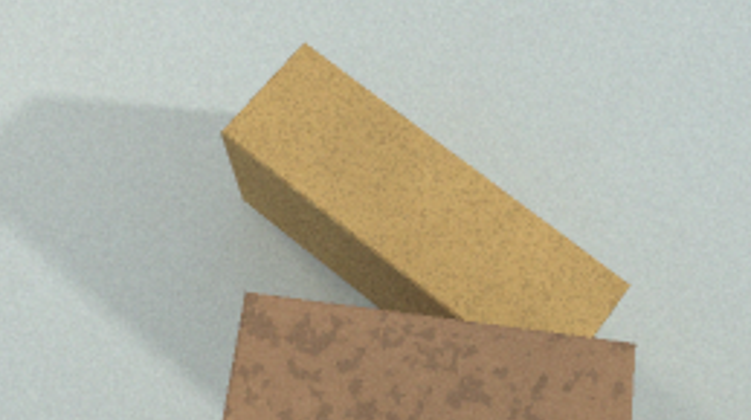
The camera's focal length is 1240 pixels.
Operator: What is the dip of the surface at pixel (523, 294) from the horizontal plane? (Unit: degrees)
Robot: 0 degrees
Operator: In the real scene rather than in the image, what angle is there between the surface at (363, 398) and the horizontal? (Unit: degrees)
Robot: 0 degrees
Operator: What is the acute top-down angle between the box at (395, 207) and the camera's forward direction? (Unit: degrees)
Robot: 50 degrees
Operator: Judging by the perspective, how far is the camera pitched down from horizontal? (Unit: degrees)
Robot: 72 degrees
